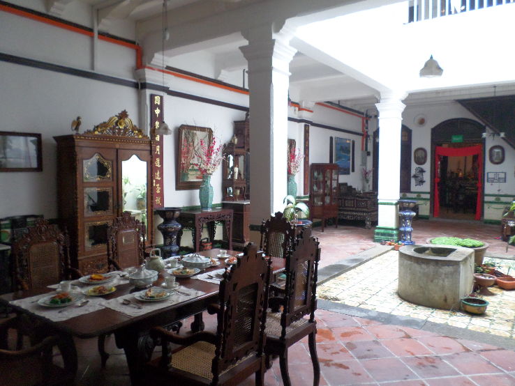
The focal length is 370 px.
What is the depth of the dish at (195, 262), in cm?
282.9
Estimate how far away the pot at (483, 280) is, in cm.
496.5
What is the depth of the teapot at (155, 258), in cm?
285.2
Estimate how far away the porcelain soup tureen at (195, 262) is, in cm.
282.9
